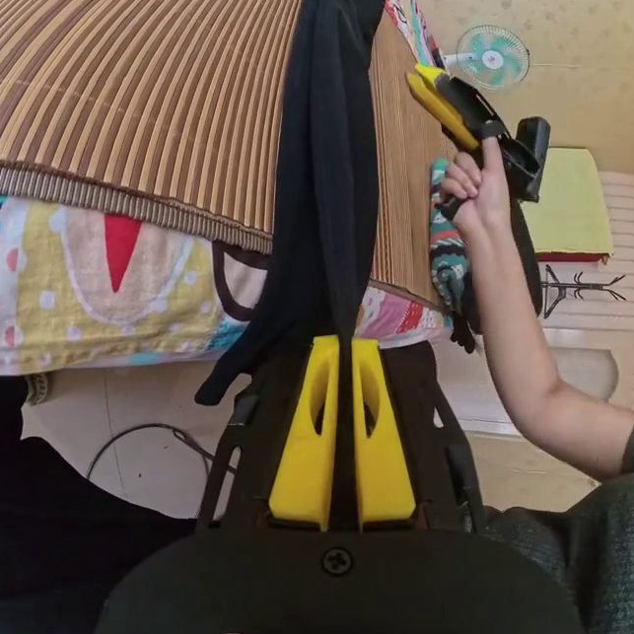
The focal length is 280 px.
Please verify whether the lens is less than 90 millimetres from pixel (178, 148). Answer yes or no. no
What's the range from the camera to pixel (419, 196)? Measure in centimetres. I'd estimate 62.5 centimetres.
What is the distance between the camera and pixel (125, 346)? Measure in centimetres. About 16.7 centimetres from the camera.
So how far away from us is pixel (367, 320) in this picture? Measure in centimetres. Maybe 40.7 centimetres.
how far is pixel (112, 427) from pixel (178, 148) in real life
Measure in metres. My estimate is 0.912 metres.
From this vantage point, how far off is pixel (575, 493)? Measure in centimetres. Somewhere near 80.2 centimetres.
